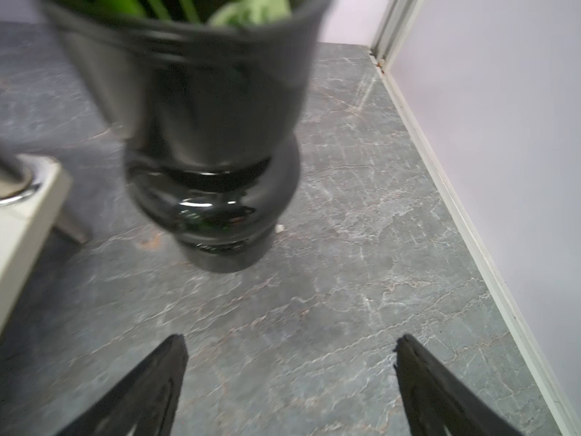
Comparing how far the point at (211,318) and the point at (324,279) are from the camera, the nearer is the point at (211,318).
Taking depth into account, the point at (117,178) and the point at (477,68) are 41.8 cm apart.
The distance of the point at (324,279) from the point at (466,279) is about 14.7 cm.
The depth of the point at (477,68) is 29.2 cm.
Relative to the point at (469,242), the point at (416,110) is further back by 9.0 cm.
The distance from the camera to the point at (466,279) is 24.6 cm.
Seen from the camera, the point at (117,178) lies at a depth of 23.0 cm.
